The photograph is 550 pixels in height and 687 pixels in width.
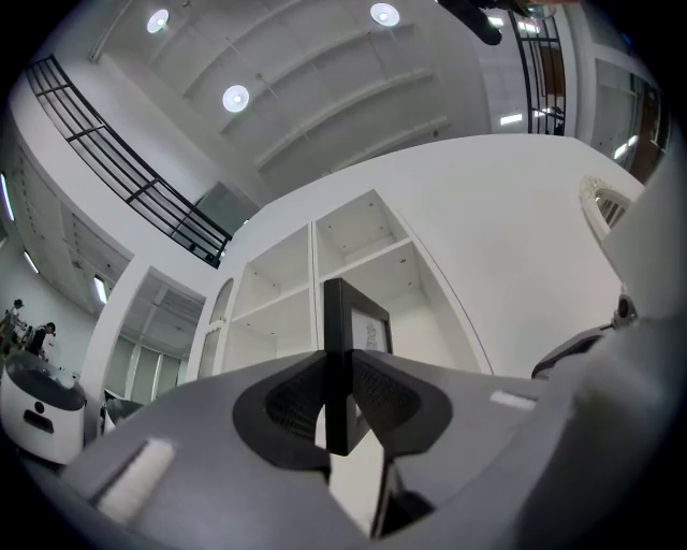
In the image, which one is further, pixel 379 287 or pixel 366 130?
pixel 366 130

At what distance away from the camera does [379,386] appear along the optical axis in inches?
3.07

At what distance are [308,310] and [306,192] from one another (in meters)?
1.56

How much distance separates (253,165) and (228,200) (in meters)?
1.03

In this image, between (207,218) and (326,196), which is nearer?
(326,196)

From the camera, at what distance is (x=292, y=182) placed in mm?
3704

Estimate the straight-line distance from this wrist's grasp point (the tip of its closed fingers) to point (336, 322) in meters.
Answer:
0.02

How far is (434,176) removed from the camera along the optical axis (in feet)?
2.62

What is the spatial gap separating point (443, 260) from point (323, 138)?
4.08m

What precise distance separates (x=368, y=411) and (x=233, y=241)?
290.1 cm

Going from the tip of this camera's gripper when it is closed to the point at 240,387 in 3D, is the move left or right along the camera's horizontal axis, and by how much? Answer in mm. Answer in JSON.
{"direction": "left", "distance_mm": 51}

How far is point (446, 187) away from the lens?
0.71 metres

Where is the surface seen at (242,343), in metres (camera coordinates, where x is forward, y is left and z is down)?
(0.542, 0.386, 0.274)

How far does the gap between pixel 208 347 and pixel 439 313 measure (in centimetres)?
86.4

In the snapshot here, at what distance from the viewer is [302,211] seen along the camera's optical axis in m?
1.42

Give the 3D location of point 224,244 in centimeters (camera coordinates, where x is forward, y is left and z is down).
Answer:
(244.5, 203.3, -49.6)

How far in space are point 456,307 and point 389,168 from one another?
4.130ft

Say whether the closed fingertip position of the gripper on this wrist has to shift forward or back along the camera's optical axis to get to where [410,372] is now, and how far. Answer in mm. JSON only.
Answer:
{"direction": "back", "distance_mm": 41}

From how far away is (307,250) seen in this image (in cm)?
72.2

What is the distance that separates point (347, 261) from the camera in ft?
2.44

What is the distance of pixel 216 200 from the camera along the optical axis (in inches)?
114.18

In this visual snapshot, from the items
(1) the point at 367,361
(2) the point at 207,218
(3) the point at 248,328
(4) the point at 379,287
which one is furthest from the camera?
(2) the point at 207,218

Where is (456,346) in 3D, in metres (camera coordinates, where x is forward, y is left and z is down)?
(0.272, -0.234, 0.150)

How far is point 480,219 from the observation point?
525 millimetres

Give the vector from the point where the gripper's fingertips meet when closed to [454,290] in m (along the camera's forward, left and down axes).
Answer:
(0.135, -0.186, -0.023)

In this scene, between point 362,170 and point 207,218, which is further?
point 207,218

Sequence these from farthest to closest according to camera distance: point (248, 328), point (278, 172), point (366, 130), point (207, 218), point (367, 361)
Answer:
point (278, 172), point (366, 130), point (207, 218), point (248, 328), point (367, 361)
